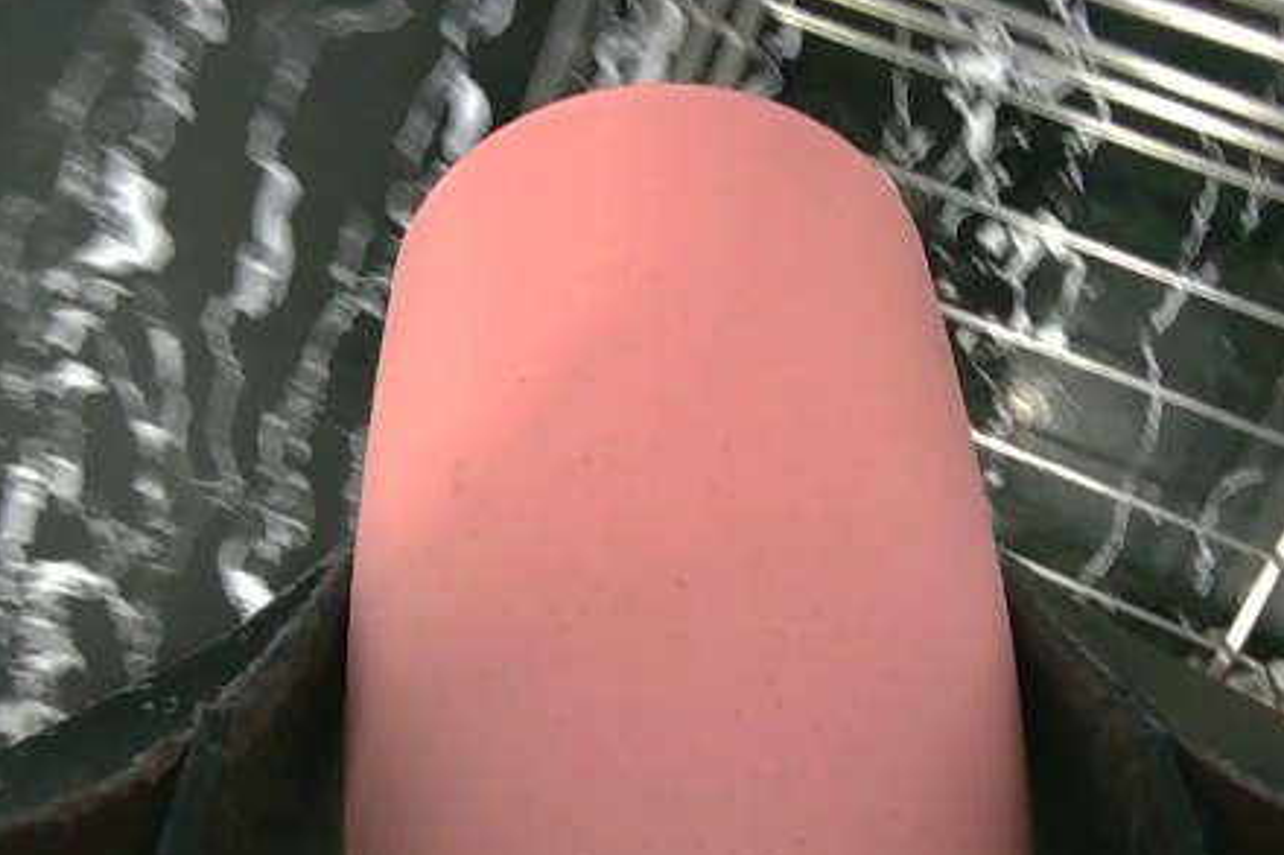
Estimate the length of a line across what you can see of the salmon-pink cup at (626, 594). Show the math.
Real size ≈ 6.2 cm
Edges: (353, 596), (1001, 592)
Size in pixels = sqrt((1001 - 353)^2 + (596 - 592)^2) = 648 px
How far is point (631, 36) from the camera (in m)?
0.35
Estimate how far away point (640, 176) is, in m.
0.13
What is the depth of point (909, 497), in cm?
10.6
